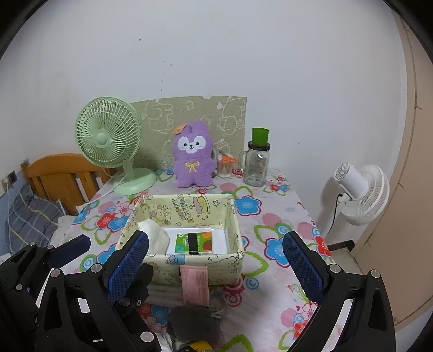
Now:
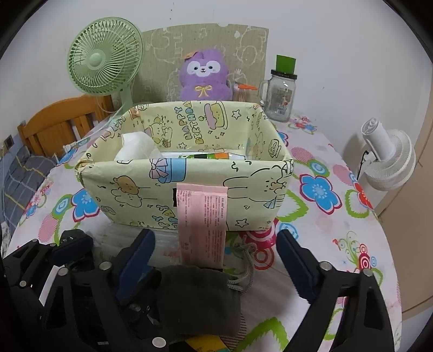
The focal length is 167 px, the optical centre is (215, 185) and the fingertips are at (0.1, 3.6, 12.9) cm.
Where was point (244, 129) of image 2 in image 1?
[222, 212]
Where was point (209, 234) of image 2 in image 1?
[199, 289]
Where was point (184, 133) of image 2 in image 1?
[179, 216]
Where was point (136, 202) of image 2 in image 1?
[156, 272]
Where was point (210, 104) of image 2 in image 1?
[197, 197]
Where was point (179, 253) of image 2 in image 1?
[183, 299]
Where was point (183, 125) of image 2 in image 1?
[178, 211]
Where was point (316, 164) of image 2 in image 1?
[282, 227]
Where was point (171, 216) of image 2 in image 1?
[177, 278]
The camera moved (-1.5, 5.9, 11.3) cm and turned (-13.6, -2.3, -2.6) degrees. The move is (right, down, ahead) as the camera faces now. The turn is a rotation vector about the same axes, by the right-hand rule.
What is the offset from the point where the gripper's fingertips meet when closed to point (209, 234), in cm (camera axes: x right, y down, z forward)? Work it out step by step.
Match in image 1: (199, 289)
Lens distortion: too large to triangulate
Estimated depth ≈ 13.0 cm
Right of the camera = (x - centre x) × depth / focal length = (209 - 215) × 13.0 / 167 = -0.5 cm
Down from the camera = (y - centre y) × depth / focal length = (234 - 185) × 13.0 / 167 = 3.8 cm
From the fingertips = (right, down, depth) - fingertips = (-0.5, 3.8, 13.0) - (0.1, 3.6, 12.9) = (-0.6, 0.2, 0.1) cm
If I closed now, would that point be between the fingertips? yes
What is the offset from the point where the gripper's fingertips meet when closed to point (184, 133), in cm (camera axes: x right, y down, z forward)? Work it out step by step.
Match in image 1: (179, 216)
Lens distortion: too large to triangulate
Estimated depth ≈ 24.7 cm
Right of the camera ≈ -4.8 cm
Down from the camera ≈ -8.0 cm
From the fingertips = (right, down, depth) - fingertips = (-4.8, -8.0, 24.7) - (0.1, 3.6, 12.9) = (-4.9, -11.6, 11.8) cm
If I closed now, would that point be between the fingertips? no
